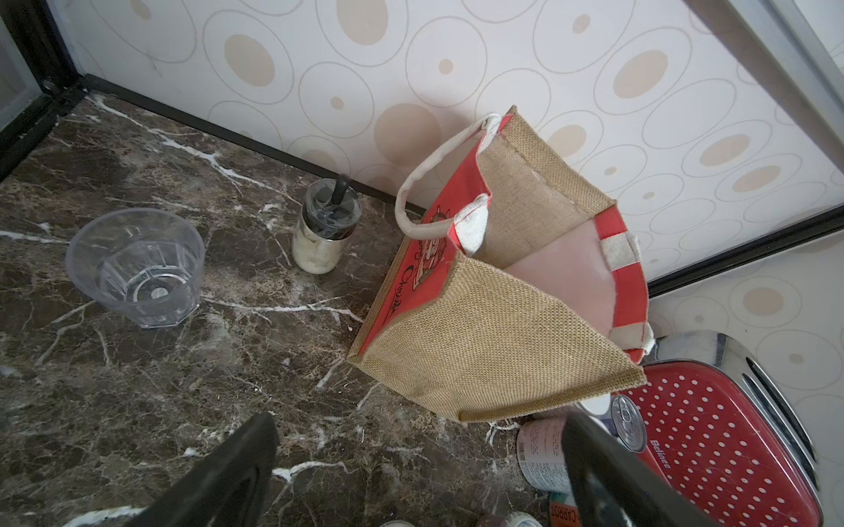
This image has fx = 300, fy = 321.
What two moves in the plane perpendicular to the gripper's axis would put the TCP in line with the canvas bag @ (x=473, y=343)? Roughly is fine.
right 5 cm and down 10 cm
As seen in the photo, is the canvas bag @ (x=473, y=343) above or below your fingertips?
above
